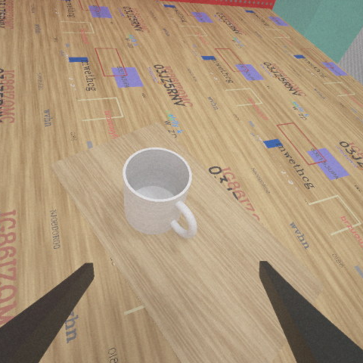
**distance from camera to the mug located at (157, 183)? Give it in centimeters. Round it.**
37

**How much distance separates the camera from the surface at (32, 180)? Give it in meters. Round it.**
0.36

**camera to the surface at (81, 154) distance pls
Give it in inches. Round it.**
16

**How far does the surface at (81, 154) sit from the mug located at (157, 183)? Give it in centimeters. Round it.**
13

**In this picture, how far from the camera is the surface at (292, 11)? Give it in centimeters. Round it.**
149

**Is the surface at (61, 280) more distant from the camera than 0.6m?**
nope

